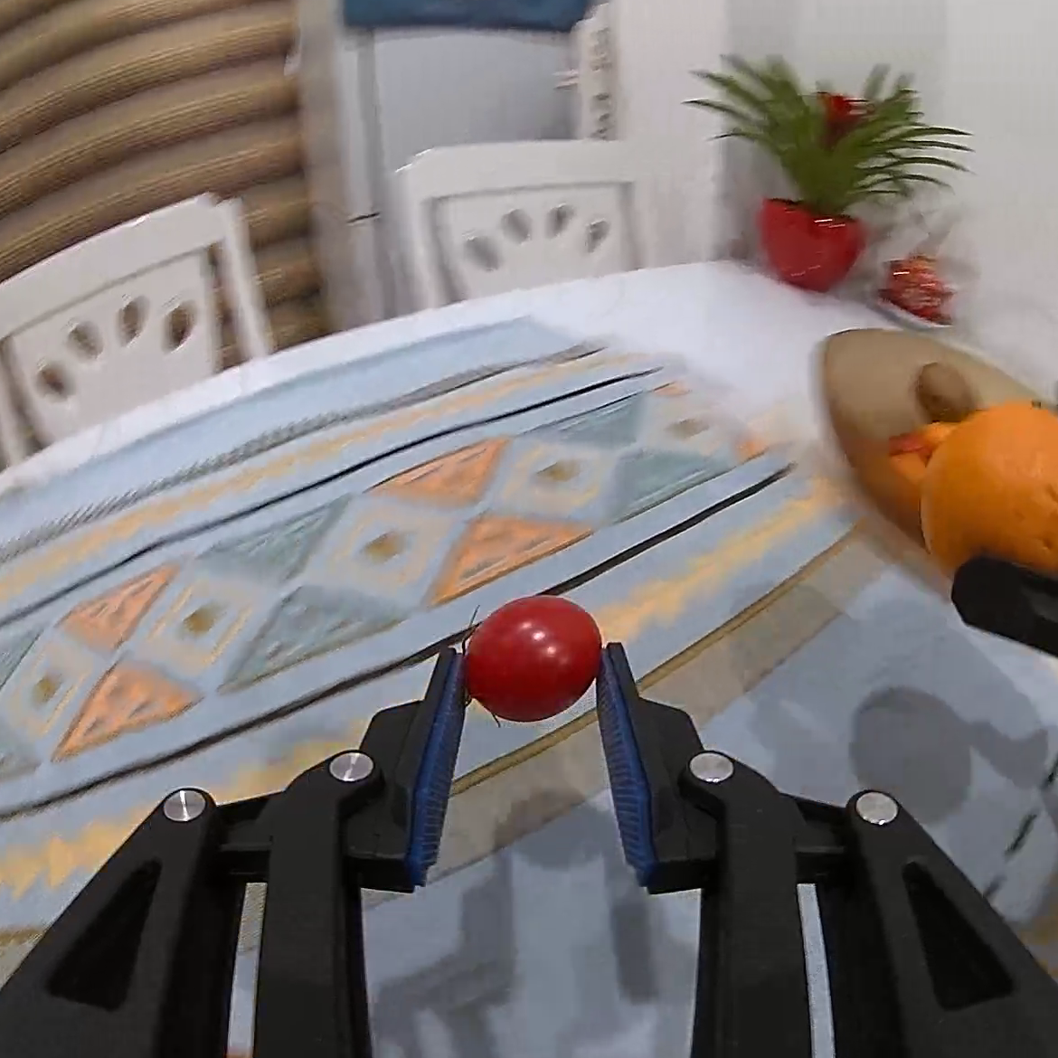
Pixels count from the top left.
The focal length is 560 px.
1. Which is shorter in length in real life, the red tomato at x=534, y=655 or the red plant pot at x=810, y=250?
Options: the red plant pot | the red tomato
the red tomato
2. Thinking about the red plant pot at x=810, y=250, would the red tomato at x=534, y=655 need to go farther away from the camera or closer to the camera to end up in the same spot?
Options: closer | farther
farther
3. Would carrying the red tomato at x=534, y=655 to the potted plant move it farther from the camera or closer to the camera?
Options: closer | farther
farther
